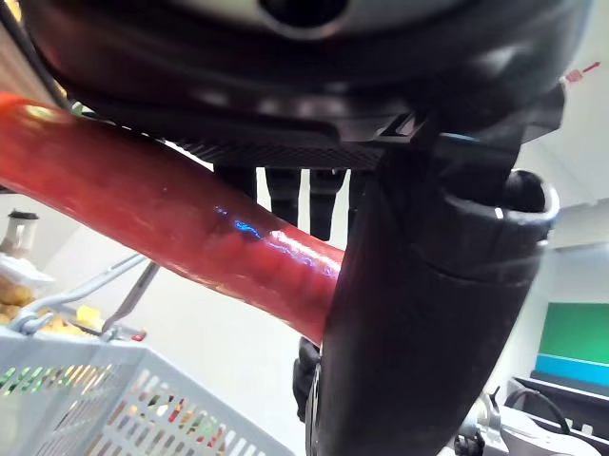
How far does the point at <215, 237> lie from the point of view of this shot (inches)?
2.9 in
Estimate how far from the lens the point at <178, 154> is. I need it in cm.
7.9 cm
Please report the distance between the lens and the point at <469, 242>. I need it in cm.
4.4 cm
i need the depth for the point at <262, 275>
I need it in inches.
3.0 in
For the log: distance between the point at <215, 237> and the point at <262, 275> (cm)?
1.6 cm
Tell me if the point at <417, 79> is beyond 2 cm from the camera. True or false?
true
